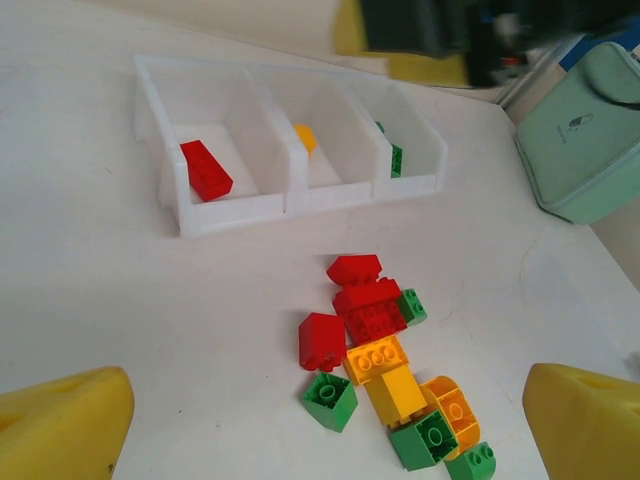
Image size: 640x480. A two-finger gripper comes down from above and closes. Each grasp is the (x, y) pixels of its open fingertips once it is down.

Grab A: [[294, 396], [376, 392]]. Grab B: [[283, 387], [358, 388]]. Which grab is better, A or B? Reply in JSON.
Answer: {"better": "B", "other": "blocked"}

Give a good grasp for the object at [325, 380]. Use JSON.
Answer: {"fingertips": [[283, 369], [352, 370]]}

